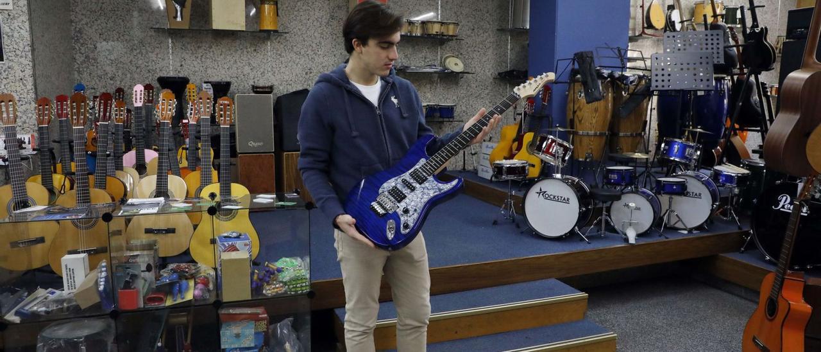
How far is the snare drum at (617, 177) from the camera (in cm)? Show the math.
Edges: (603, 176), (635, 177)
True size ~ 25.5 cm
Size in pixels = sqrt((635 - 603)**2 + (177 - 176)**2) = 32 px
Focal length ~ 540 px
Depth = focal length * true size / size in pixels = 540 * 25.5 / 32 = 430.3 cm
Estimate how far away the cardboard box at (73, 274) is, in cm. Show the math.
Edges: (74, 253), (74, 291)
True size ~ 17.5 cm
Size in pixels = 291 - 253 = 38 px
Depth = focal length * true size / size in pixels = 540 * 17.5 / 38 = 248.7 cm
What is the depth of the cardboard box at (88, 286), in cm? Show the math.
Edges: (90, 271), (92, 305)
True size ~ 15.3 cm
Size in pixels = sqrt((92 - 90)**2 + (305 - 271)**2) = 34 px
Depth = focal length * true size / size in pixels = 540 * 15.3 / 34 = 243.0 cm
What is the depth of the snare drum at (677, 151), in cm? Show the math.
Edges: (660, 146), (699, 155)
True size ~ 33.7 cm
Size in pixels = sqrt((699 - 660)**2 + (155 - 146)**2) = 40 px
Depth = focal length * true size / size in pixels = 540 * 33.7 / 40 = 454.9 cm
